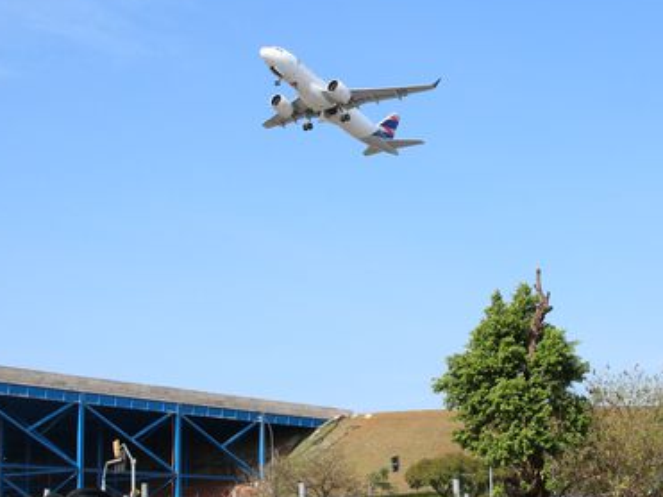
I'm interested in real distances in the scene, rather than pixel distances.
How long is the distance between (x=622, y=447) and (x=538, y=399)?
177 inches

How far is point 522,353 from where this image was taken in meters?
25.8

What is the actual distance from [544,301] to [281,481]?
5195cm

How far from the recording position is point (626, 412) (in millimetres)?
32924

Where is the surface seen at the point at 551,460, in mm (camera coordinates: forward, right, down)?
(26077, 4240, 4090)

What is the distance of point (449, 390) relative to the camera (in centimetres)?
2648

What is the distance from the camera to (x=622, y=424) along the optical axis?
1199 inches

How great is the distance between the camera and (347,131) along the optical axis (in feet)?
196

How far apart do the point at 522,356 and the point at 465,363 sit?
1129mm

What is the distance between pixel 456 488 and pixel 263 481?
1483 inches

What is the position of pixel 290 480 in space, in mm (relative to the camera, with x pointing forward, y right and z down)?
(77055, -2291, 13039)

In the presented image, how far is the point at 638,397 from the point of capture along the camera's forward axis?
34.0 metres

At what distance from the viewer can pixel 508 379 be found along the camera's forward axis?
83.8ft

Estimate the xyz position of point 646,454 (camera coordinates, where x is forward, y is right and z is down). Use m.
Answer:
(28.70, 6.71, 4.41)

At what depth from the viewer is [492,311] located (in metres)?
26.3

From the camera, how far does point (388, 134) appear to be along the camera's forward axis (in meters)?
62.9
